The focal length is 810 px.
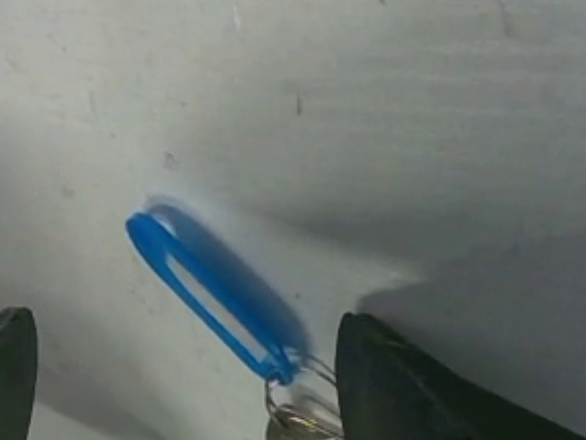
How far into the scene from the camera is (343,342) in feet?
0.502

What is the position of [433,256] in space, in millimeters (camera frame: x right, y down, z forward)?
(22, 6, 133)

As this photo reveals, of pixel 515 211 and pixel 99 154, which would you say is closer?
pixel 515 211

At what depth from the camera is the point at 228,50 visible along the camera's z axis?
0.453ft

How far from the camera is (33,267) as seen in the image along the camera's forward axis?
0.225m

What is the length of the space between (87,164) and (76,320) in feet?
0.200

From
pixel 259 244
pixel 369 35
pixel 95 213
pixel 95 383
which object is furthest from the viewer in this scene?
pixel 95 383

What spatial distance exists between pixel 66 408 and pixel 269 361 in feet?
0.397

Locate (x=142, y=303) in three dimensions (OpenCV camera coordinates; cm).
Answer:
(-3.8, 2.1, 19.8)

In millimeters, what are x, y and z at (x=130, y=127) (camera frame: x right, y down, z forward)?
(-34, -19, 165)

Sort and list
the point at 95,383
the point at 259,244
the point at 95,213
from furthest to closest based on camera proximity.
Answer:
the point at 95,383
the point at 95,213
the point at 259,244

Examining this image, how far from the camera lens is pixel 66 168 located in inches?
7.41

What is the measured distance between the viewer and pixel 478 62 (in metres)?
0.111

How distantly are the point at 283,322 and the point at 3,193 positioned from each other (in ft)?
0.314

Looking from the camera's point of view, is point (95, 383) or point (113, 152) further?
point (95, 383)

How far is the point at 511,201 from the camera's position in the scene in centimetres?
11.9

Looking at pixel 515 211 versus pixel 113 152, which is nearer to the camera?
pixel 515 211

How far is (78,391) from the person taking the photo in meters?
0.249

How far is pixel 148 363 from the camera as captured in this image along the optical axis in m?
0.211

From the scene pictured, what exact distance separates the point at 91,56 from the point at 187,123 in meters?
0.027

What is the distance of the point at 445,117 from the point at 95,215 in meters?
0.101

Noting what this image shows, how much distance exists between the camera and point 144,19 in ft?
0.481

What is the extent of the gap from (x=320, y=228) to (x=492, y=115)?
42mm
